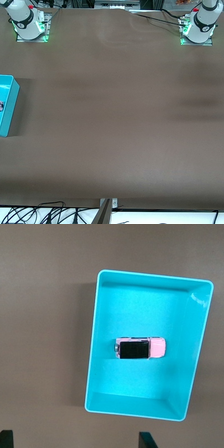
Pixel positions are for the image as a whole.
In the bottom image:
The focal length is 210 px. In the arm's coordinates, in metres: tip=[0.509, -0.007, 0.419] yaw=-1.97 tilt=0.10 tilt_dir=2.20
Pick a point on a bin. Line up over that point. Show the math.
Bin: at (135, 387)
Going straight down, the gripper lands at: (92, 356)
Error right in the picture ≈ 0.113 m
Error up in the picture ≈ -0.109 m
Picture right, in the arm's axes = (cos(yaw), sin(yaw)) = (cos(-1.97), sin(-1.97)) = (-0.389, -0.921)
Picture up, in the arm's axes = (-sin(yaw), cos(yaw)) = (0.921, -0.389)
Move = error right * picture right + error up * picture up = 0.113 * (-0.389, -0.921) + (-0.109) * (0.921, -0.389) = (-0.144, -0.062) m
Goal = tip + move = (0.509, -0.007) + (-0.144, -0.062) = (0.365, -0.069) m
Length of the move = sqrt((-0.144)^2 + (-0.062)^2) = 0.157 m
Lined up before the move (within 0.02 m)? 0.157 >= 0.02, so no
